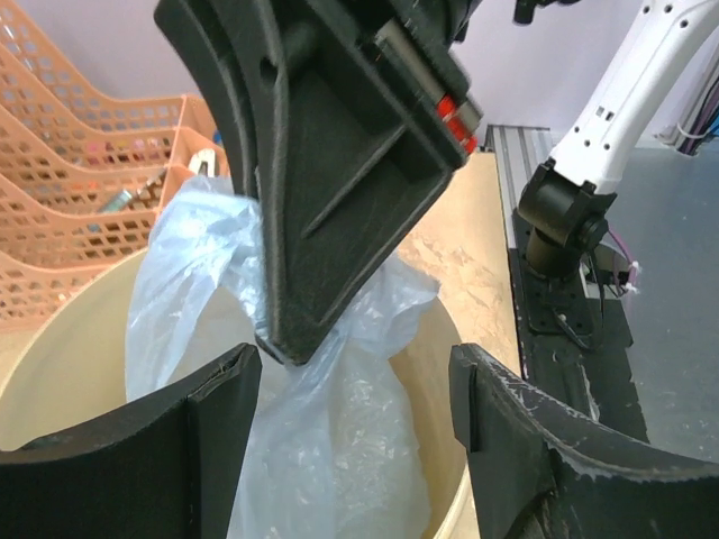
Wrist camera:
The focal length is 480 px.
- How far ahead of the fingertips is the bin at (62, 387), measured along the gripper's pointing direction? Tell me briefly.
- The axial distance from the jaws to the bin at (62, 387) is 5.1 centimetres.
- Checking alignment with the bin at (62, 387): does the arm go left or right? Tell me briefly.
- The bin at (62, 387) is positioned to the gripper's left.
